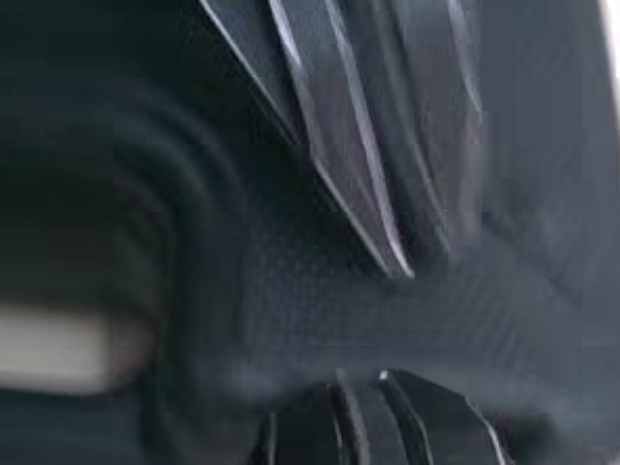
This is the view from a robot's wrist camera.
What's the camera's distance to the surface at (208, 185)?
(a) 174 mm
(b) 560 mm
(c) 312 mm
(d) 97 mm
d
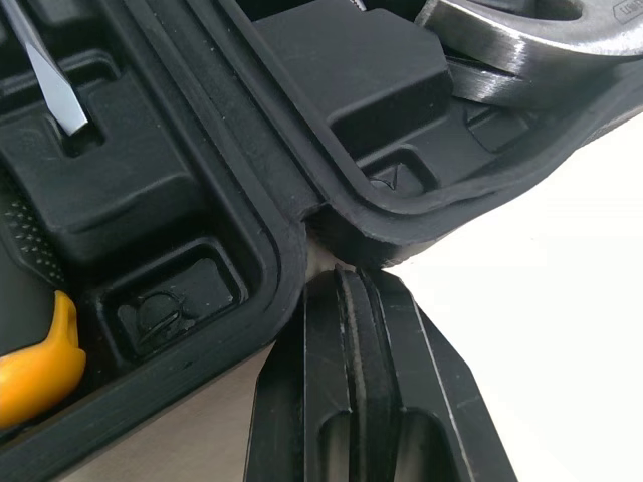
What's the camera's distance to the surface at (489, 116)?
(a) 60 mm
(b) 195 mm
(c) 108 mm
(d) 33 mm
c
